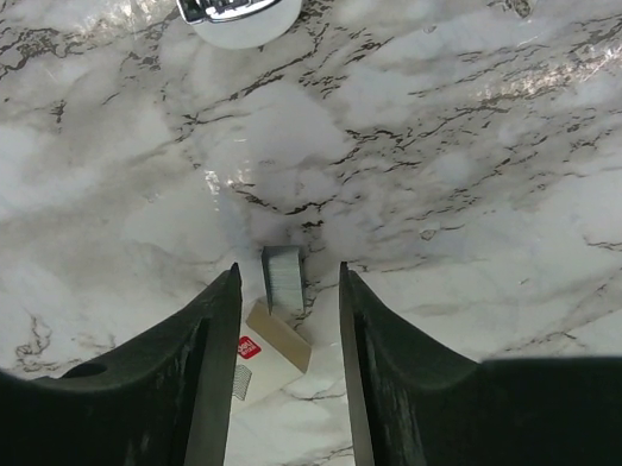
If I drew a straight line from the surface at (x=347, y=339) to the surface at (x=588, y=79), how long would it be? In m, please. 0.094
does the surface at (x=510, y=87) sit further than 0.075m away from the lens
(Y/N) Y.
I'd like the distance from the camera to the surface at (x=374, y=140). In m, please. 0.136
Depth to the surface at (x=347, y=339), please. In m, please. 0.122
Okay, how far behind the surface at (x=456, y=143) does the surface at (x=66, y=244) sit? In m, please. 0.032
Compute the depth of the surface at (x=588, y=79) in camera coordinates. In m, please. 0.122
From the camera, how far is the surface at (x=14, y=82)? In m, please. 0.135
